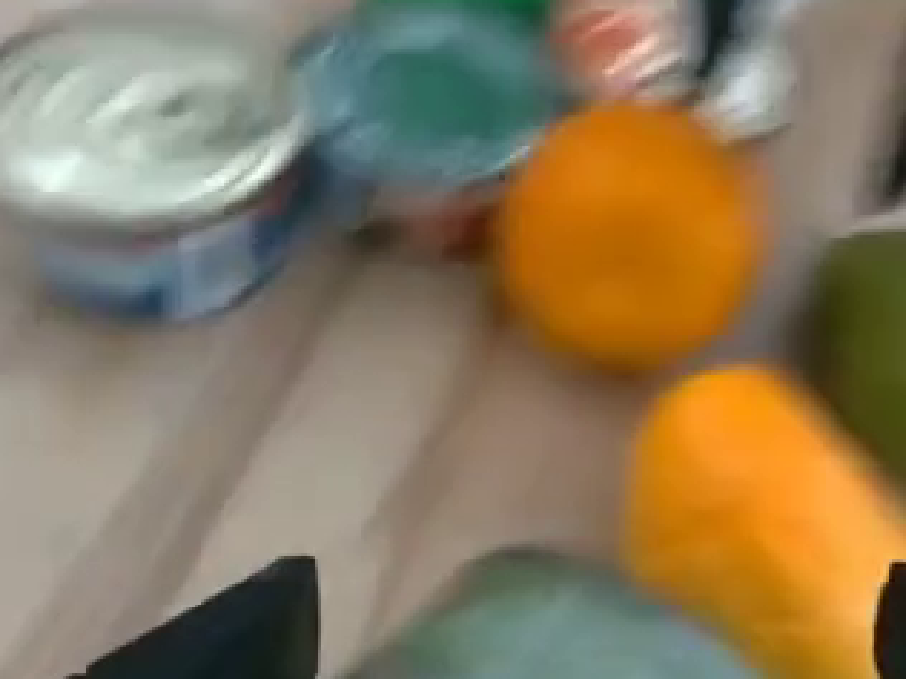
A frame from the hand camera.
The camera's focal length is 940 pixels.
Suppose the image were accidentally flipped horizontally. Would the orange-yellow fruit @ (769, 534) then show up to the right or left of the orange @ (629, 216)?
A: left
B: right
A
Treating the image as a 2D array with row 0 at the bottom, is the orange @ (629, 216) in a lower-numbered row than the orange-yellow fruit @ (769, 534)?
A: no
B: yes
A
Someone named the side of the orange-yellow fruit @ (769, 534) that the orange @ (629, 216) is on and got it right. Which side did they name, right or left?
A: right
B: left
B
